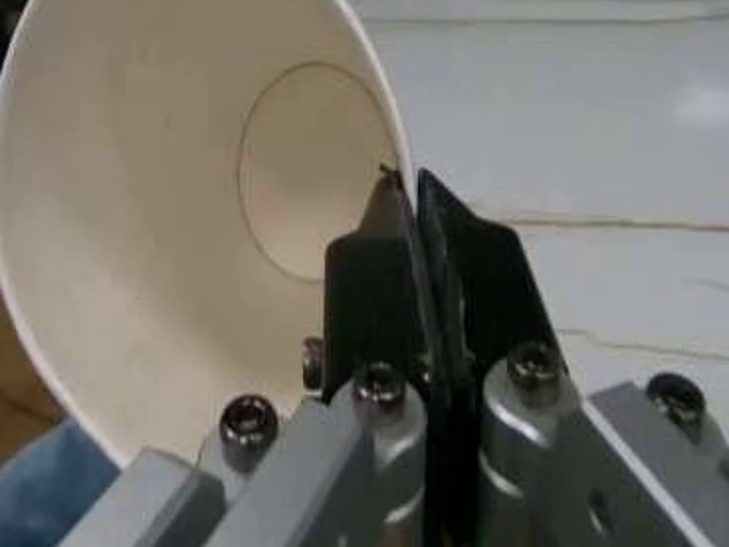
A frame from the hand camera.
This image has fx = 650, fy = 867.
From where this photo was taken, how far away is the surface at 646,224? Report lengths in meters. Approx. 0.433 meters
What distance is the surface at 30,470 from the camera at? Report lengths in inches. Approx. 12.5 inches
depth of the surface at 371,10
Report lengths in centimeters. Approx. 83.8 centimeters
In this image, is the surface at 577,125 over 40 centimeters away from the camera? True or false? True
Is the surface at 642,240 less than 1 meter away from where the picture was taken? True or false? True
